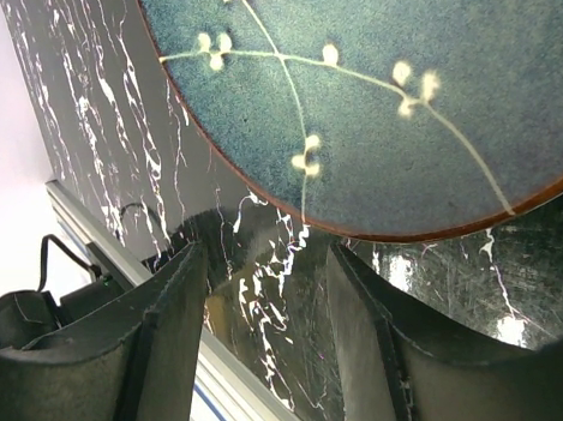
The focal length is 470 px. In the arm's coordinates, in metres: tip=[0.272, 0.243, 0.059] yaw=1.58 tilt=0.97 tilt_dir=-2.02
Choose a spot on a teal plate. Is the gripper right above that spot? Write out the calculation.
Teal plate: pixel (408, 68)
Where the gripper would land: (315, 229)
Offset right in the image ≈ 0.019 m
Offset up in the image ≈ 0.056 m
Image right, in the arm's axes = (cos(yaw), sin(yaw)) = (cos(1.58), sin(1.58)) = (-0.009, 1.000)
Image up, in the arm's axes = (-sin(yaw), cos(yaw)) = (-1.000, -0.009)
Move = offset right × image right + offset up × image up = 0.019 × (-0.009, 1.000) + 0.056 × (-1.000, -0.009) = (-0.056, 0.018) m
New position = tip + move = (0.272, 0.243) + (-0.056, 0.018) = (0.216, 0.261) m
Length of the move = √((-0.056)² + 0.018²) = 0.059 m
Lined up (within 0.02 m)? 0.059 ≥ 0.02, so no
